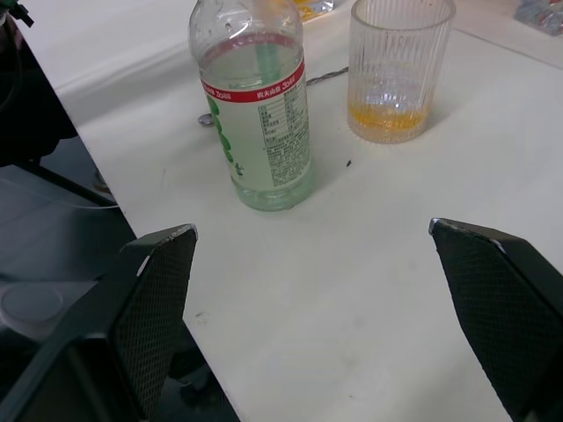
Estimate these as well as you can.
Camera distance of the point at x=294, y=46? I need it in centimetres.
Estimated at 18.2 centimetres.
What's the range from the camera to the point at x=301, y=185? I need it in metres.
0.248 metres or so.
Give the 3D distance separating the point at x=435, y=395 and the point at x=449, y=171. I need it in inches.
Around 6.3 inches, point to point.
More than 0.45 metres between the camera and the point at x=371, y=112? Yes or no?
no
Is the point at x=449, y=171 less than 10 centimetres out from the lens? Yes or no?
no
